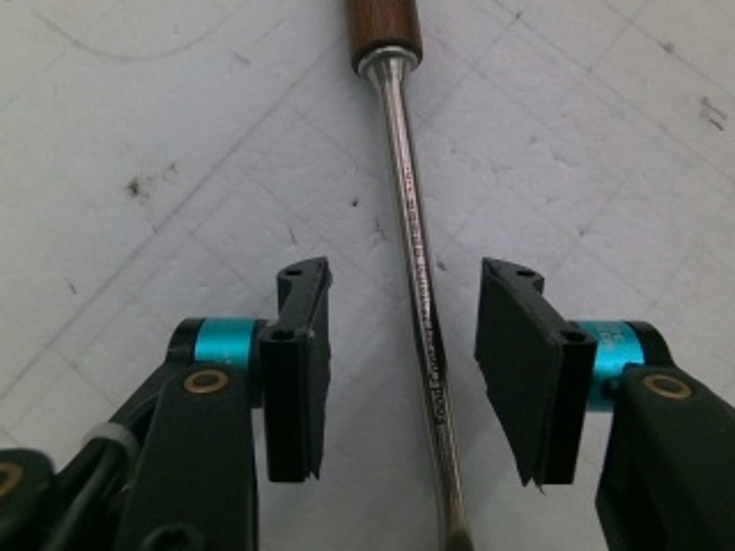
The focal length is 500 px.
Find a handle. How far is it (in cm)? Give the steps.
Location: (384, 26)
Opposite edges: (350, 36), (419, 27)
Span in pixels = √((419 - 350)² + (36 - 27)²) = 70 px
Real span ≈ 1.4 cm
Distance = focal length · real span / span in pixels = 500 · 1.4 / 70 = 10.0 cm
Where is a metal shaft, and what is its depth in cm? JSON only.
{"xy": [387, 63], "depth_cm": 9.8}
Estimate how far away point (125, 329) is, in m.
0.115
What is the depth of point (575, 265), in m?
0.121
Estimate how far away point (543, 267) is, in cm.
12.0
